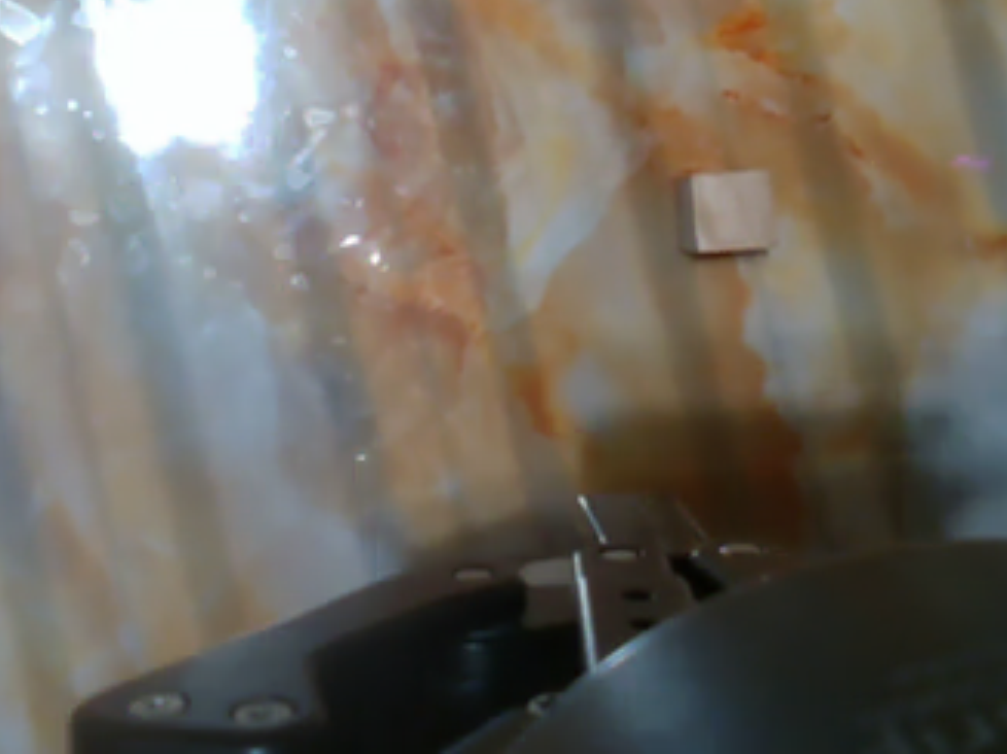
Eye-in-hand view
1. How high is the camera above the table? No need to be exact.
The camera is at 0.36 meters.
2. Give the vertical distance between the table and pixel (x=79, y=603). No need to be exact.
It's 0.00 meters up.
